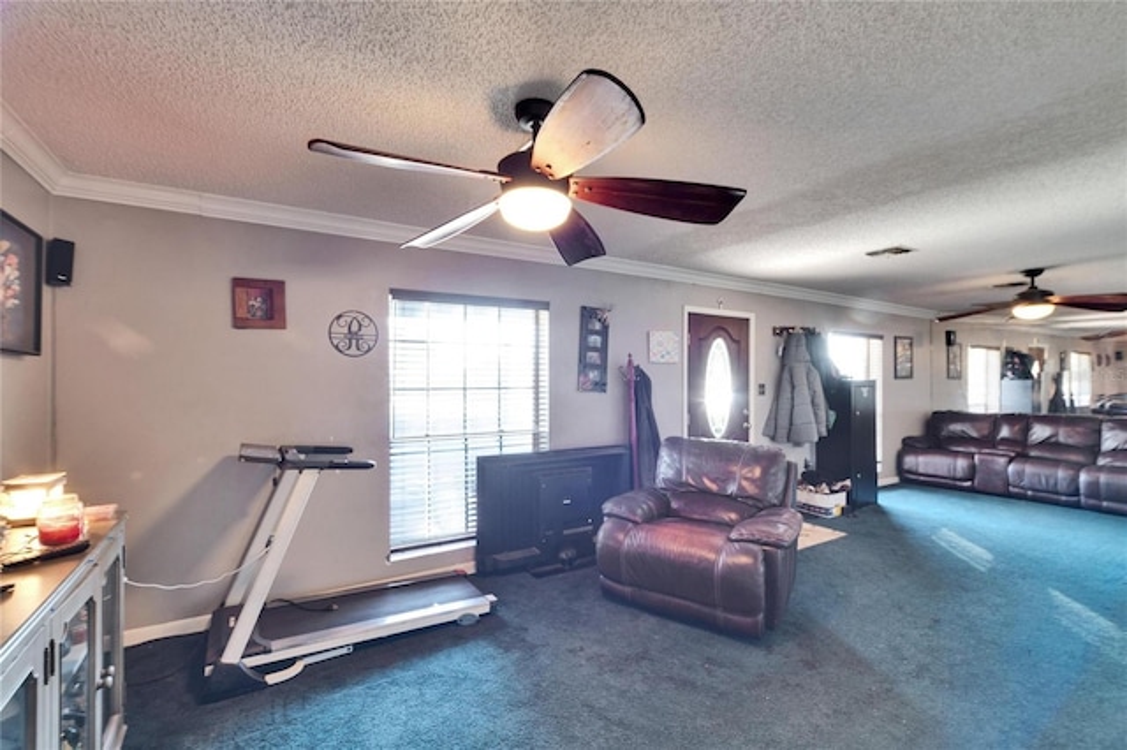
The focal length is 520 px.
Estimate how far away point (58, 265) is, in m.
2.428
